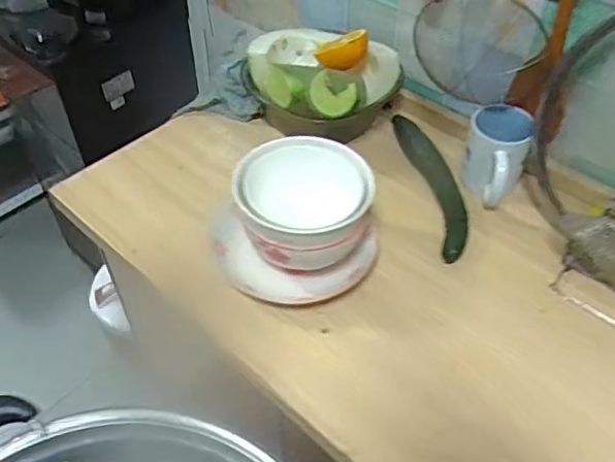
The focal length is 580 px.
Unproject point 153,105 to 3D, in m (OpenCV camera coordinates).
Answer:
(-0.332, -0.270, 1.247)

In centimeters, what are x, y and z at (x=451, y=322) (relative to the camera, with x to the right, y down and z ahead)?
(16.1, 10.2, 64.9)

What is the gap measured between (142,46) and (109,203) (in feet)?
1.760

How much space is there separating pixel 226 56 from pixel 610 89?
743 mm

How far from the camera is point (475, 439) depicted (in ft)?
1.854

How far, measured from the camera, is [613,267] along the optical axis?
2.071 ft

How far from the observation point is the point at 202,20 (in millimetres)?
1186

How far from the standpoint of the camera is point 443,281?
0.686 m

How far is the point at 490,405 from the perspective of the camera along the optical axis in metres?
0.585

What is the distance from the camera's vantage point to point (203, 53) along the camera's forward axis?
1.246 m

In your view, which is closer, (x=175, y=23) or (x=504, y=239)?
(x=504, y=239)

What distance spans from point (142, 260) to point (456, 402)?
39.7 centimetres

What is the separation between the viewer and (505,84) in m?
0.781

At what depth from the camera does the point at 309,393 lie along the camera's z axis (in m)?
0.605

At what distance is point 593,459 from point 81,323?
128.9cm

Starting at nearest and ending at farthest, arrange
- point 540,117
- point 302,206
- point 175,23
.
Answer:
point 302,206 < point 540,117 < point 175,23

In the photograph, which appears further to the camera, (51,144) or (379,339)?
(51,144)

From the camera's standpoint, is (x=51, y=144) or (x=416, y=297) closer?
(x=416, y=297)

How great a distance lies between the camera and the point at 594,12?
0.642 m

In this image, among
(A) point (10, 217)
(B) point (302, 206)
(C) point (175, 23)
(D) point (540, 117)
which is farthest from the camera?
(A) point (10, 217)

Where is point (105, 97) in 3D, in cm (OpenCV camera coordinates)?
(-40.6, -26.9, 116.5)

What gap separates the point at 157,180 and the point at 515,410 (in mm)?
538

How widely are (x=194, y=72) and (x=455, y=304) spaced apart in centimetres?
86.2
